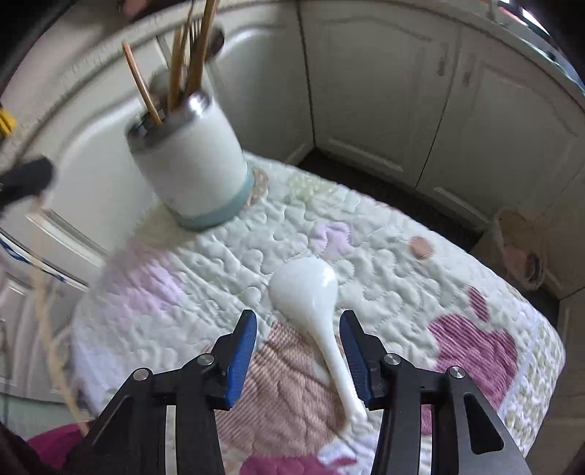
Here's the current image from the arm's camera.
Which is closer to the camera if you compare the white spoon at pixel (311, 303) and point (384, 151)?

The white spoon at pixel (311, 303).

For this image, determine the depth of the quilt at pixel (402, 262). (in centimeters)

18.1 centimetres.

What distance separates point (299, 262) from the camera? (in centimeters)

19.6 centimetres.

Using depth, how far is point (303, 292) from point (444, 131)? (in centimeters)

66.2 centimetres.

